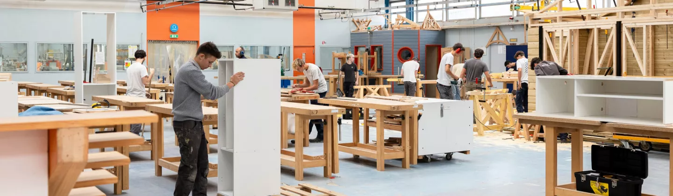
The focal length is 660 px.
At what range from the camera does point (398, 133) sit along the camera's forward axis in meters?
11.8

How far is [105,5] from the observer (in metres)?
18.7

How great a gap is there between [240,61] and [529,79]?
7143 millimetres

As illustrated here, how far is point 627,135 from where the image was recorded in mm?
9273

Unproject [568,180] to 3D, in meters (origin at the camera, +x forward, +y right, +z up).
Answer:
(7.33, 2.57, -0.92)

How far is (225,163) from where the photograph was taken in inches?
237

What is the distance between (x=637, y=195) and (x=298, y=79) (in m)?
15.0

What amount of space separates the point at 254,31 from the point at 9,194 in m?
19.1

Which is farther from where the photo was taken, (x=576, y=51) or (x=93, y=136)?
(x=576, y=51)

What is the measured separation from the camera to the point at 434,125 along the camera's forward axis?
8445 millimetres

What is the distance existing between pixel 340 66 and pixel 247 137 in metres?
15.2

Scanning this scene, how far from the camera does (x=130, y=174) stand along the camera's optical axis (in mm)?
7680

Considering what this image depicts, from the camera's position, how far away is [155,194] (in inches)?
257

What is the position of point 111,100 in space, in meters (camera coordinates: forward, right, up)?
(8.85, -3.01, -0.03)

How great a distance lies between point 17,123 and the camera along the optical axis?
2406mm

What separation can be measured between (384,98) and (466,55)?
43.0 ft

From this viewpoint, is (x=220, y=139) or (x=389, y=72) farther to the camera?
(x=389, y=72)

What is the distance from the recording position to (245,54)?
20750mm

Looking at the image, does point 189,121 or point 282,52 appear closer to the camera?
point 189,121

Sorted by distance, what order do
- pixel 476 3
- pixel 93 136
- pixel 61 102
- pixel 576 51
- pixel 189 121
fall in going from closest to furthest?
pixel 93 136, pixel 189 121, pixel 61 102, pixel 576 51, pixel 476 3

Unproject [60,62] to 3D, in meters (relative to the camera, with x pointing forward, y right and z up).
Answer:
(18.06, -7.55, 0.96)

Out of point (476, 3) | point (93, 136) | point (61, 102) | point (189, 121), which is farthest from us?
point (476, 3)

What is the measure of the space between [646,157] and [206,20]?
16713 millimetres
